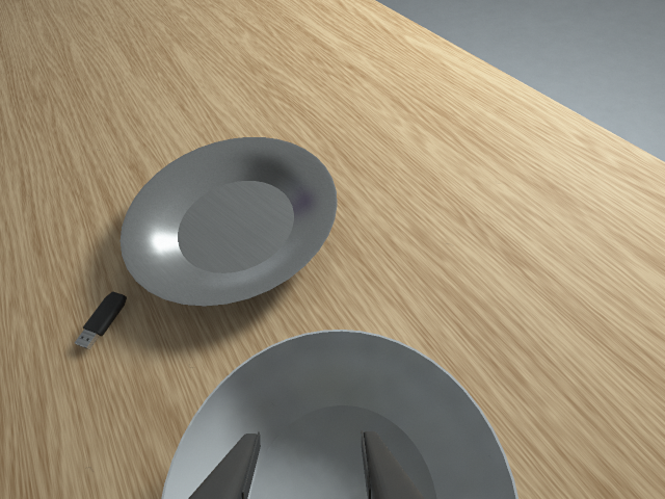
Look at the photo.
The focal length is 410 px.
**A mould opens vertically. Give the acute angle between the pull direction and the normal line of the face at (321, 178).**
approx. 30°

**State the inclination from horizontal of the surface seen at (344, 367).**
approx. 51°

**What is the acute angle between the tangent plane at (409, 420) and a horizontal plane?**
approx. 38°

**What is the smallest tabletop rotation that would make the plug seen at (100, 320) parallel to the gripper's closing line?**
approx. 69°

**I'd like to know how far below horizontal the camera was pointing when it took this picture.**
approx. 54°

